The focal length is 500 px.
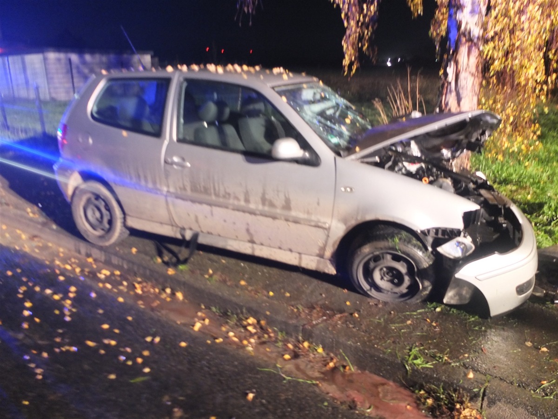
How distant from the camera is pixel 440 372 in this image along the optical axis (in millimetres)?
3385

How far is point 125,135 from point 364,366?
306cm

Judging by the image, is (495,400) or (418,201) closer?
(495,400)

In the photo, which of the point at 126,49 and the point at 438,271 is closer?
the point at 438,271

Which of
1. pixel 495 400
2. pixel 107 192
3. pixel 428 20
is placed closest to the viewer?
pixel 495 400

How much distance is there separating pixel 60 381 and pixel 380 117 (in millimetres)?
7291

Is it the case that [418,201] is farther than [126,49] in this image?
No

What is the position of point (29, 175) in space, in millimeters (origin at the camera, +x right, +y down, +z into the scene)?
(-3990, -539, 8023)

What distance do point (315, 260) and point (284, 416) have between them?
4.95 ft

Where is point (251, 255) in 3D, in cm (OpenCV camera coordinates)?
(-27, 45, 488)

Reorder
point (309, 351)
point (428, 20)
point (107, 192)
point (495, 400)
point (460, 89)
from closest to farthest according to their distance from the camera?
point (495, 400)
point (309, 351)
point (107, 192)
point (460, 89)
point (428, 20)

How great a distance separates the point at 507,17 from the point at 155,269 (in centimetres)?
463

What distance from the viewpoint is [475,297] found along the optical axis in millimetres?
3848

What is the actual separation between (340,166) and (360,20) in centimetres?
316

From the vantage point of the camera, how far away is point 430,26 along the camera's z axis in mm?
6320

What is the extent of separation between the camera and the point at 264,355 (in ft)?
12.1

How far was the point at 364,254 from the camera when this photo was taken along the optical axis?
4090 mm

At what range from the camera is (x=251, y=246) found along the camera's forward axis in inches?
177

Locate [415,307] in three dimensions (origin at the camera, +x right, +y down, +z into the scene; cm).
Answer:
(113, 82, 416)

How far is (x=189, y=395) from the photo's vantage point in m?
3.22

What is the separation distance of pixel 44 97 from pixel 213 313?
56.4ft

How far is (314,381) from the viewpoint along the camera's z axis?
3416 millimetres

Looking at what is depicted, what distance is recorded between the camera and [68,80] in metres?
19.0
